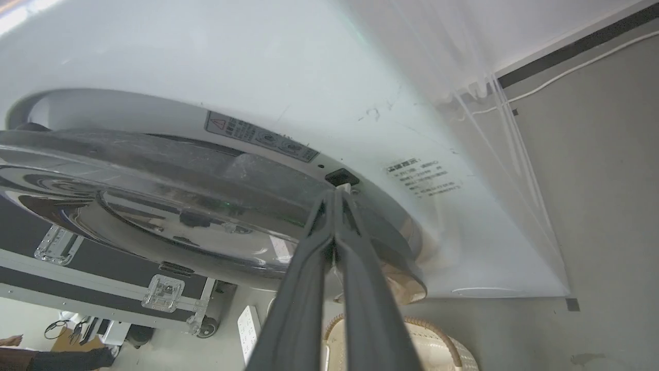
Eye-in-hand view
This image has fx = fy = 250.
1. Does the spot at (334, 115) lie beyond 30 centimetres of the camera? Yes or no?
No.
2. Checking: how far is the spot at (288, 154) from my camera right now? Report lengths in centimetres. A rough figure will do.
19 centimetres or so.
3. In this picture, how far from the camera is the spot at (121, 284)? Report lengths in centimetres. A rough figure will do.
The spot at (121, 284) sits about 91 centimetres away.
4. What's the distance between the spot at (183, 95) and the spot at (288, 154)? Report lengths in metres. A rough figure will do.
approx 0.08 metres
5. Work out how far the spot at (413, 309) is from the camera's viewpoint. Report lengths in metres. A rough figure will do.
Estimated at 0.60 metres.
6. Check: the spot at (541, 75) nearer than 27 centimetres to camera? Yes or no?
No.
